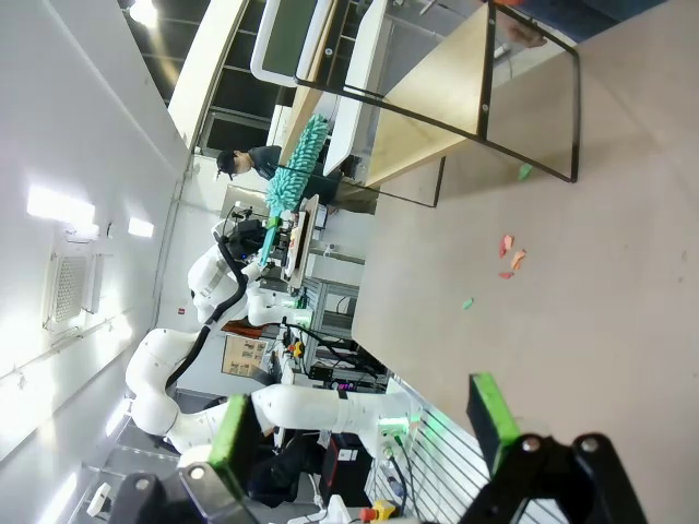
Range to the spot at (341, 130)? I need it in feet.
6.6 ft
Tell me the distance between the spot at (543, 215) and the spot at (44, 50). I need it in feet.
7.9 ft
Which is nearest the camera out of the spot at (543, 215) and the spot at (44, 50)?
the spot at (543, 215)
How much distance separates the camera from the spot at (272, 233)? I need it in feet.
3.1 ft
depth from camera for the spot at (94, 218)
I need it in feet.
9.1 ft
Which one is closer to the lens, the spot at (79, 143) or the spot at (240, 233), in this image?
the spot at (240, 233)
